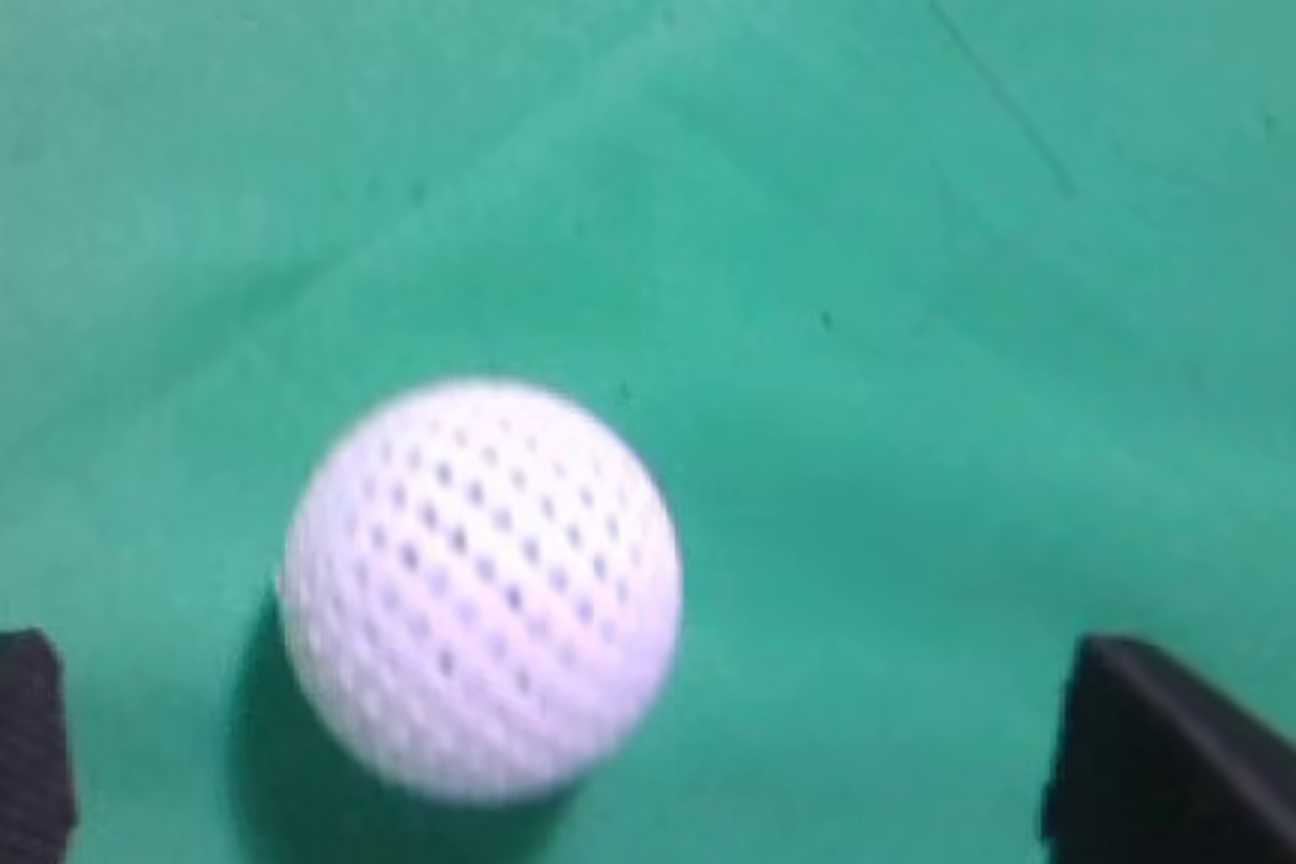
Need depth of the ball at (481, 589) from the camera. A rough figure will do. approx. 13 cm
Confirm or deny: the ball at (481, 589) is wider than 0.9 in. yes
